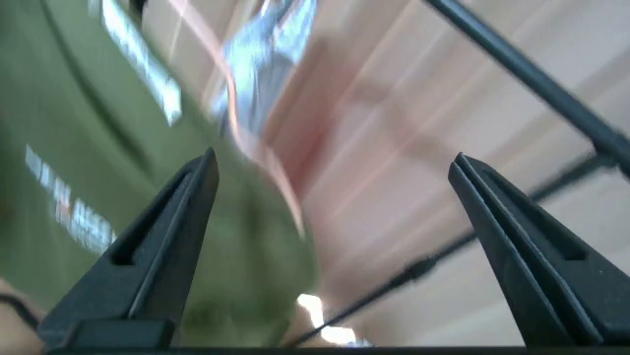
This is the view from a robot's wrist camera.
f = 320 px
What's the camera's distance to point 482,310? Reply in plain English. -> Point 482,310 lies at roughly 0.87 metres from the camera.
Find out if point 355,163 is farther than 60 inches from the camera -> no
